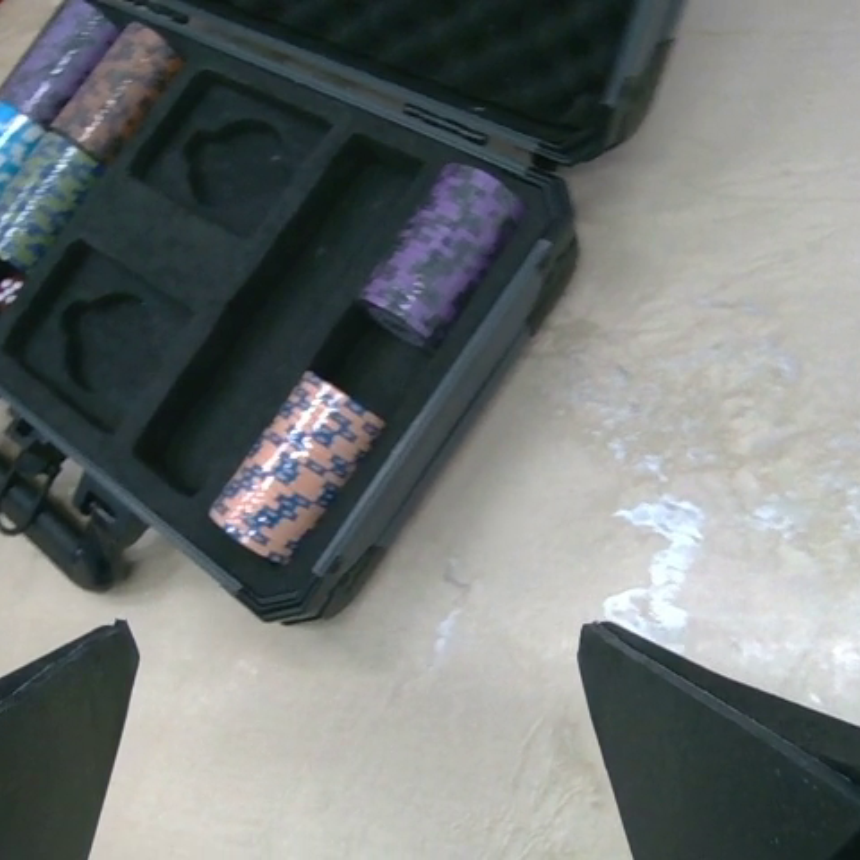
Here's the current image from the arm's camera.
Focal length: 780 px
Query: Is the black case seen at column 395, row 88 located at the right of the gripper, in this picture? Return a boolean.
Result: True
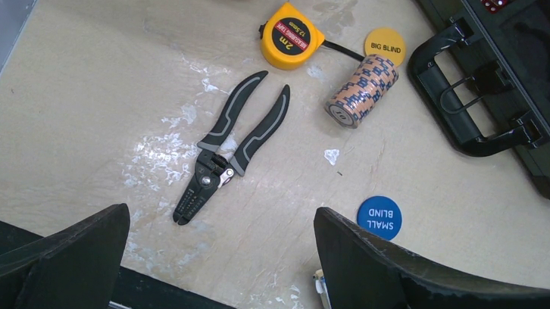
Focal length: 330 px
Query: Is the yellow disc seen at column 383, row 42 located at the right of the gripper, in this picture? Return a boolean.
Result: True
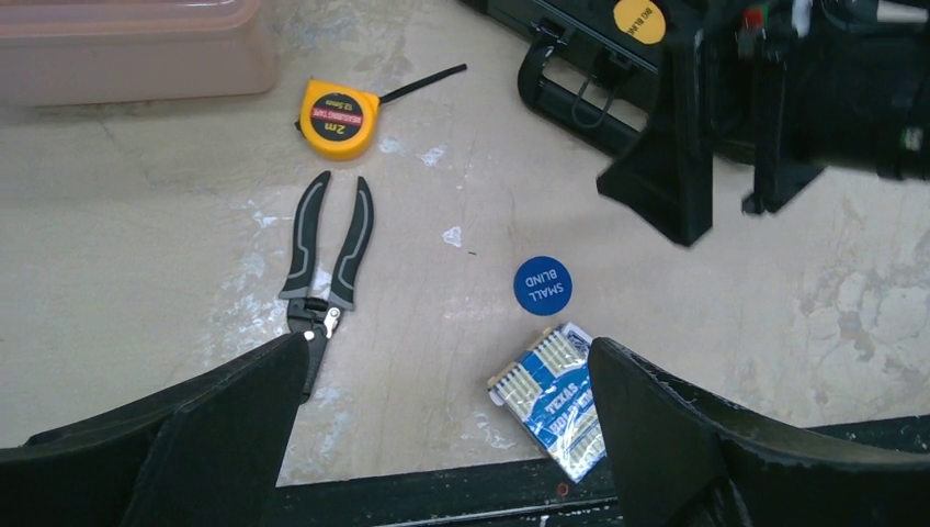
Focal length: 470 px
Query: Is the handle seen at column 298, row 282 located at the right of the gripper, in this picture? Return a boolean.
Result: False
